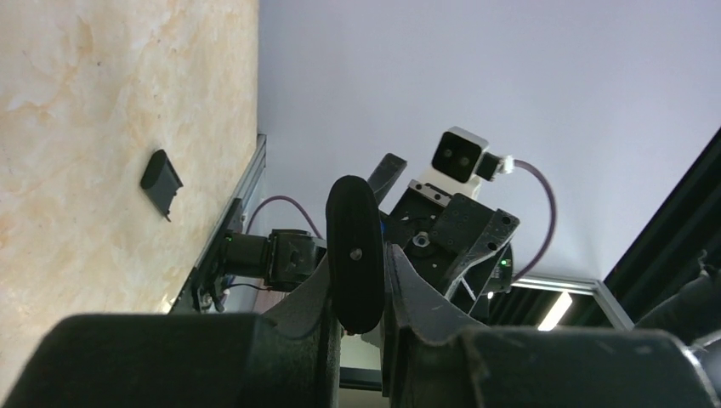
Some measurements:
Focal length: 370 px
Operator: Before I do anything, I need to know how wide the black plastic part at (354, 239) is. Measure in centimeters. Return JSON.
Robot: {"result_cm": 1.4}
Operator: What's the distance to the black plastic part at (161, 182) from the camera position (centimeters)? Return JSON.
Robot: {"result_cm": 31.0}
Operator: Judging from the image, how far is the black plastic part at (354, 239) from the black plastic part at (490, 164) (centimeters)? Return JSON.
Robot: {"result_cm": 27.6}
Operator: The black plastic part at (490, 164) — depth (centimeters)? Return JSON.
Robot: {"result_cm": 34.0}
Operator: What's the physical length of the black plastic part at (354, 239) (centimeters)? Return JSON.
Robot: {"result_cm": 4.2}
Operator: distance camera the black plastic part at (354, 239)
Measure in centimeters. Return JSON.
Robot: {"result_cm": 9.5}
